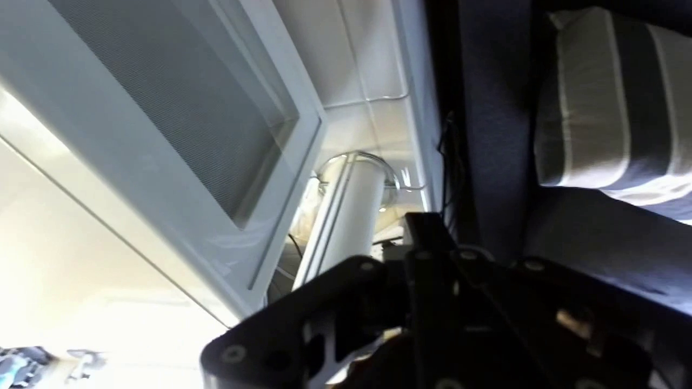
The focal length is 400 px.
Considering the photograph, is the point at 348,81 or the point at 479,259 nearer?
the point at 479,259

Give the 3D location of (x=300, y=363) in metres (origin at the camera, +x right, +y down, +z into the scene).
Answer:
(-0.011, 0.037, 0.087)

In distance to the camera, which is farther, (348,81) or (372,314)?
(348,81)

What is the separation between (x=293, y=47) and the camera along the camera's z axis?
0.49 meters

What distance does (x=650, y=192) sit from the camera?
688 millimetres

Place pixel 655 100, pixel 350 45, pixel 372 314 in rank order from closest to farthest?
pixel 372 314, pixel 350 45, pixel 655 100

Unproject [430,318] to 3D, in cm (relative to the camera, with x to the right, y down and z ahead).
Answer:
(1.8, 2.8, 9.0)

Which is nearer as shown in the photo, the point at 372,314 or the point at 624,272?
the point at 372,314

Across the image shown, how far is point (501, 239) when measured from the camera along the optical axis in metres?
1.01

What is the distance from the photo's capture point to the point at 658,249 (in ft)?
2.62

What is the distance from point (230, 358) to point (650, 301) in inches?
4.19

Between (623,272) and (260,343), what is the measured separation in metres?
0.95

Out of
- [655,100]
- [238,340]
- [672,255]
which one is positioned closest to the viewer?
[238,340]

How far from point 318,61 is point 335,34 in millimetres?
42

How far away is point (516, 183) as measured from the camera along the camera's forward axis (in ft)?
2.88

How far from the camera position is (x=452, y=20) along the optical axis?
71.9 centimetres

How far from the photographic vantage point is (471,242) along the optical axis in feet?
3.72

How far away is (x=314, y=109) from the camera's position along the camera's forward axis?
0.52 metres

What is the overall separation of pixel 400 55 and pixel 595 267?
0.68 meters

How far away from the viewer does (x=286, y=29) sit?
1.562 ft

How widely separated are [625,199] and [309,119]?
1.952 feet

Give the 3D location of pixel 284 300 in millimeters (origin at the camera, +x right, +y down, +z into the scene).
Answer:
(-17, 27, 104)

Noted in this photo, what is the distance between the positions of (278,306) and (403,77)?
0.44 metres
